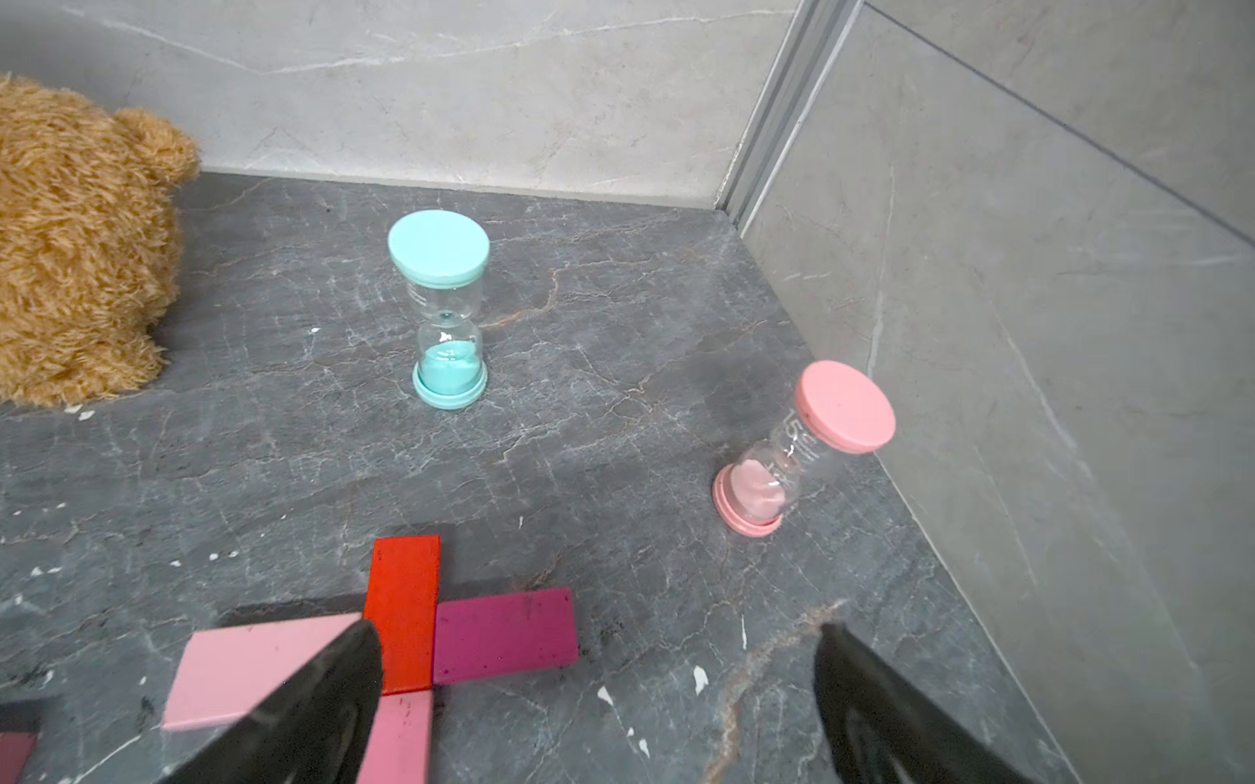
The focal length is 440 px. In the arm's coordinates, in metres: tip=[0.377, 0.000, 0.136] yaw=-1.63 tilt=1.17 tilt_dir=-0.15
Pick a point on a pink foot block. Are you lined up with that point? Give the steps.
Pink foot block: pixel (499, 635)
Where the gripper would land if lowered straight down: (545, 714)
Gap right in the picture: about -0.024 m
Gap up in the picture: about 0.025 m
Picture right, in the arm's axes = (cos(yaw), sin(yaw)) = (cos(-1.63), sin(-1.63)) = (-0.059, -0.998)
Picture up, in the arm's axes = (-sin(yaw), cos(yaw)) = (0.998, -0.059)
Move = gap right * picture right + gap up * picture up = -0.024 * (-0.059, -0.998) + 0.025 * (0.998, -0.059) = (0.026, 0.022) m
Target = tip + move = (0.377, 0.000) + (0.026, 0.022) = (0.403, 0.022) m
Distance to move = sqrt(0.026^2 + 0.022^2) = 0.034 m
Lined up (within 0.02 m)? 0.034 >= 0.02, so no
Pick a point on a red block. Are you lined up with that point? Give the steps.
Red block: pixel (402, 586)
Where the gripper would land if lowered straight down: (545, 714)
Gap right in the picture: about -0.069 m
Gap up in the picture: about 0.041 m
Picture right, in the arm's axes = (cos(yaw), sin(yaw)) = (cos(-1.63), sin(-1.63)) = (-0.059, -0.998)
Picture up, in the arm's axes = (-sin(yaw), cos(yaw)) = (0.998, -0.059)
Move = gap right * picture right + gap up * picture up = -0.069 * (-0.059, -0.998) + 0.041 * (0.998, -0.059) = (0.045, 0.066) m
Target = tip + move = (0.377, 0.000) + (0.045, 0.066) = (0.422, 0.066) m
Distance to move = sqrt(0.045^2 + 0.066^2) = 0.080 m
Lined up (within 0.02 m)? 0.080 >= 0.02, so no
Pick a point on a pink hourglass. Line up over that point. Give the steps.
Pink hourglass: pixel (838, 415)
Where the gripper would land if lowered straight down: (545, 714)
Gap right in the picture: about 0.108 m
Gap up in the picture: about 0.094 m
Picture right, in the arm's axes = (cos(yaw), sin(yaw)) = (cos(-1.63), sin(-1.63)) = (-0.059, -0.998)
Picture up, in the arm's axes = (-sin(yaw), cos(yaw)) = (0.998, -0.059)
Move = gap right * picture right + gap up * picture up = 0.108 * (-0.059, -0.998) + 0.094 * (0.998, -0.059) = (0.087, -0.113) m
Target = tip + move = (0.377, 0.000) + (0.087, -0.113) = (0.464, -0.113) m
Distance to move = sqrt(0.087^2 + (-0.113)^2) = 0.143 m
Lined up before moving (within 0.02 m)? 0.143 >= 0.02, so no
